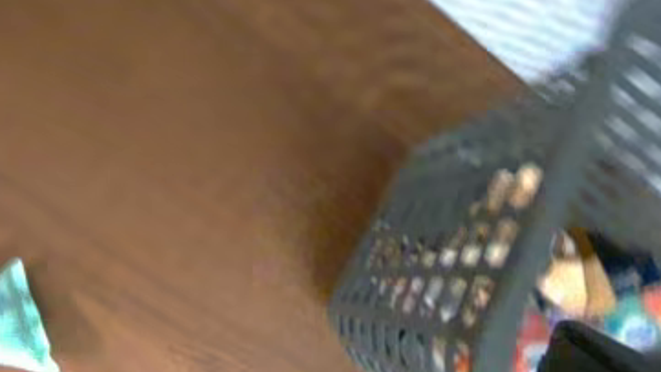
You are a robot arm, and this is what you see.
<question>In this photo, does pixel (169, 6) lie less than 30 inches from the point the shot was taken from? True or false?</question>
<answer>True</answer>
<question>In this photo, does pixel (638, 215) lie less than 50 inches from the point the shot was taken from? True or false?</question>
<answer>True</answer>
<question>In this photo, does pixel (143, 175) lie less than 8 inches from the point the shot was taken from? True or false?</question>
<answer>False</answer>
